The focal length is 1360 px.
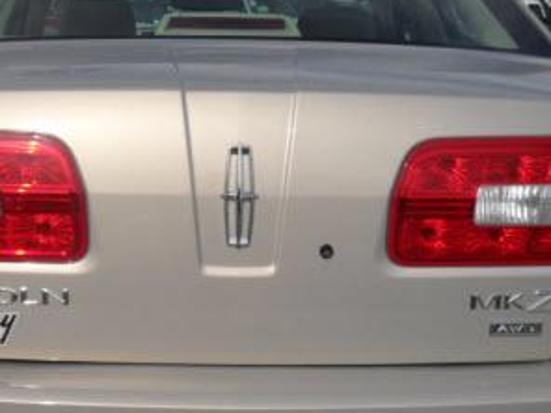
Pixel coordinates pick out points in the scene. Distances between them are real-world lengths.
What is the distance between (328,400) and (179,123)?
0.53 meters

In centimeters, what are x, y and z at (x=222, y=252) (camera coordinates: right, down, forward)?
(-9, 8, 232)

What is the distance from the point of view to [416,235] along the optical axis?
235 centimetres

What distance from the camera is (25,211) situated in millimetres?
2313

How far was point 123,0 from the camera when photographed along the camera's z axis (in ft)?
10.9

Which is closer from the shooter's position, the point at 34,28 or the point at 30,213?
the point at 30,213

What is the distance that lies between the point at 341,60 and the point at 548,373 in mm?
764

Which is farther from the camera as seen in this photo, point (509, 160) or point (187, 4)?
point (187, 4)

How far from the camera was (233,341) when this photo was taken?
91.8 inches

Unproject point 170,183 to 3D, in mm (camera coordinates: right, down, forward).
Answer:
(-177, -39, 2300)

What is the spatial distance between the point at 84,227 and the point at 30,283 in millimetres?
132

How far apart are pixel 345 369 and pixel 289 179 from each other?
343mm

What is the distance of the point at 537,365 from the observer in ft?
7.83

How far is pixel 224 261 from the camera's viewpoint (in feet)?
7.63

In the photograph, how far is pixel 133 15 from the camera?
3.31 meters

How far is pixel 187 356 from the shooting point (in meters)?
2.33

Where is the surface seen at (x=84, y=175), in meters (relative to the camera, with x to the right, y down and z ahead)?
(-0.32, -0.05, 2.31)

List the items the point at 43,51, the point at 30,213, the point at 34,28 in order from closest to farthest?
1. the point at 30,213
2. the point at 43,51
3. the point at 34,28

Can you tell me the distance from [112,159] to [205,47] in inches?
24.1

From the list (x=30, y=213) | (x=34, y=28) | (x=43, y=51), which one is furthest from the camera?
(x=34, y=28)

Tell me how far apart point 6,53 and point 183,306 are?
2.59 ft

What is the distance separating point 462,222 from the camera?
236 centimetres

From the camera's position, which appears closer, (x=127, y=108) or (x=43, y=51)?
(x=127, y=108)
